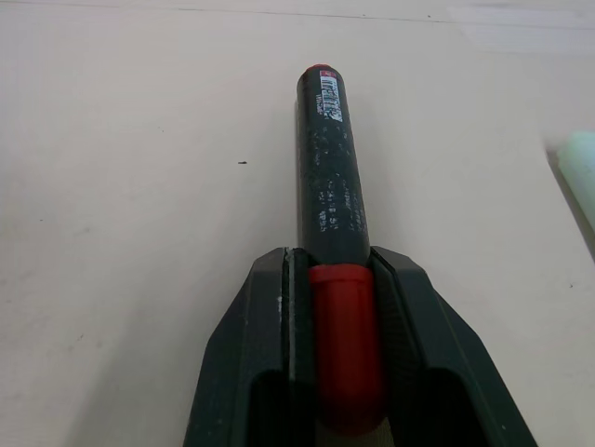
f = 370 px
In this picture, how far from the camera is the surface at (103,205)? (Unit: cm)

That's 12.1 centimetres.

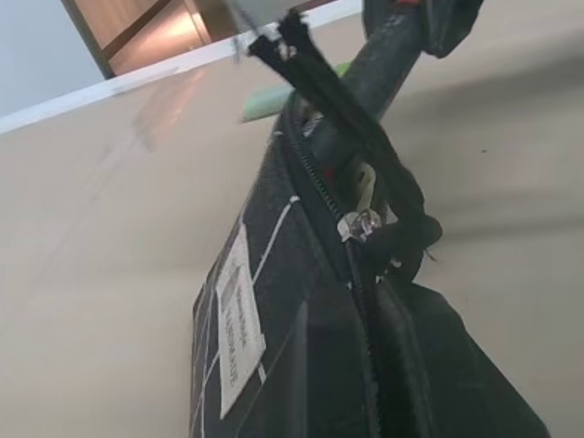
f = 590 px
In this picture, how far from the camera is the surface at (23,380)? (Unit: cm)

That's 30.5 centimetres.

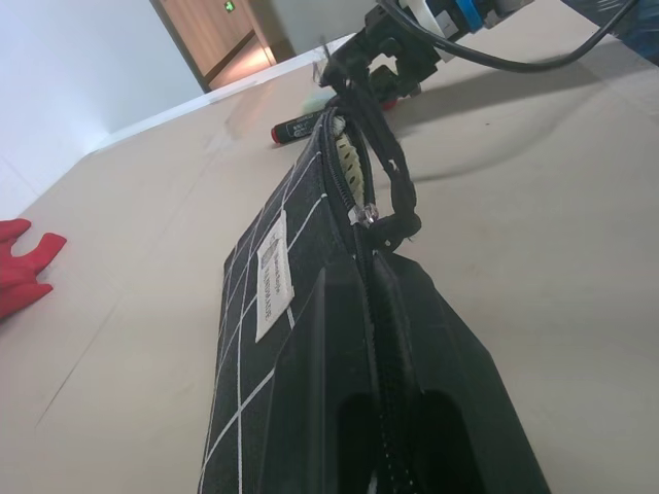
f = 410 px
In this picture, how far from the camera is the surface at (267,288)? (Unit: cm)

That's 14.9 centimetres.

